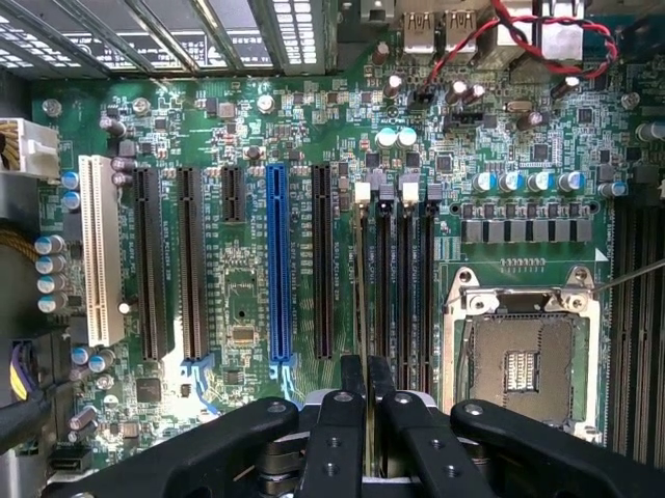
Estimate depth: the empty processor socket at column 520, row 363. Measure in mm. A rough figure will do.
199 mm
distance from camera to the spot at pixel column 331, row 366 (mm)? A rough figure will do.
202 mm
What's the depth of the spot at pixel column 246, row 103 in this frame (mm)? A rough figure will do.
193 mm
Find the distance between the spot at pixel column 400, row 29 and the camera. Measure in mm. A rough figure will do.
183 mm
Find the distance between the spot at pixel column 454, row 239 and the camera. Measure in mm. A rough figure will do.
197 mm
